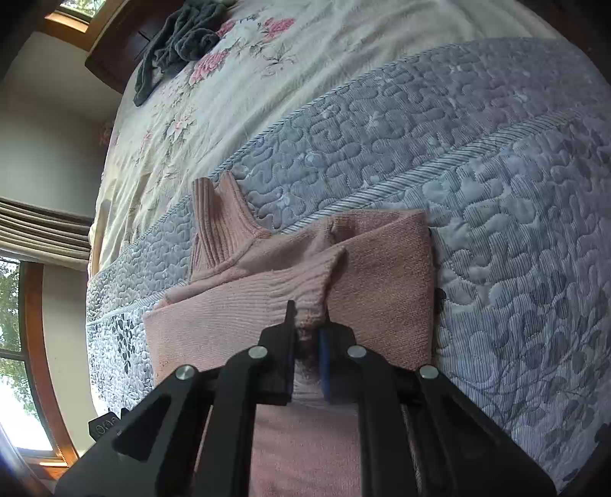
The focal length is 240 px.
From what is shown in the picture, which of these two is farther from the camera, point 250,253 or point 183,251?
point 183,251

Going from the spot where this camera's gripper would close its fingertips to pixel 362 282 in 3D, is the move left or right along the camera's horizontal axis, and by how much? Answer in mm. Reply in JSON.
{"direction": "right", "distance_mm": 44}

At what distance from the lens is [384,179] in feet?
0.677

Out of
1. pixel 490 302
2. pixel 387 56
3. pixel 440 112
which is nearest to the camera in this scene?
pixel 490 302

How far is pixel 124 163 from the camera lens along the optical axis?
0.640 metres

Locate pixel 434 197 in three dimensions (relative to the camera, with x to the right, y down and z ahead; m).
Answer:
(0.110, -0.045, 0.177)

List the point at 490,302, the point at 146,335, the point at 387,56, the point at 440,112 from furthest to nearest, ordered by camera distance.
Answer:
the point at 146,335 > the point at 387,56 > the point at 440,112 > the point at 490,302

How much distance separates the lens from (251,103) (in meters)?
0.347

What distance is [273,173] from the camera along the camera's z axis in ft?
0.952

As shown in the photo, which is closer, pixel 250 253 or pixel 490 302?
pixel 490 302

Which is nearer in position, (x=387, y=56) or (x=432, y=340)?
(x=432, y=340)

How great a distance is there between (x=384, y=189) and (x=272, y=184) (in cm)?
14.4

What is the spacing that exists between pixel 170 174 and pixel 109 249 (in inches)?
16.72

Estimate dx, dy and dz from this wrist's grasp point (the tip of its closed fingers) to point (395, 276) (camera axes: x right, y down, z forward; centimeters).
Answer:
(6.8, -1.6, 4.3)

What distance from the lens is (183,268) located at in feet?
1.258

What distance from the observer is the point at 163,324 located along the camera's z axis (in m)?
0.334

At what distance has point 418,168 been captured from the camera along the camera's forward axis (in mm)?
188

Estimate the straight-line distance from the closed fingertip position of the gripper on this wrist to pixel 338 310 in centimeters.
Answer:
6.3

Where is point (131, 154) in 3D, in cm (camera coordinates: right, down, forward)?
(-63.4, -34.6, 61.9)

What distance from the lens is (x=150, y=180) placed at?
508 millimetres

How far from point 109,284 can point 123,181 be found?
353mm

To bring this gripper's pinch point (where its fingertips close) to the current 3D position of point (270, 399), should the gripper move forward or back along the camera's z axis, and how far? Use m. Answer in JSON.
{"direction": "back", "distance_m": 0.060}

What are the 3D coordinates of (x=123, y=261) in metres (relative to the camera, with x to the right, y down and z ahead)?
(-0.498, 0.031, 0.497)

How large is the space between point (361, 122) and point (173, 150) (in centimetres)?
46.8

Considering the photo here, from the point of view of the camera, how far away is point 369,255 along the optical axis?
0.607 feet

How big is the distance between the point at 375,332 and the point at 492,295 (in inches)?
3.90

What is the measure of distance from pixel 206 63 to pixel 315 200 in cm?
63.2
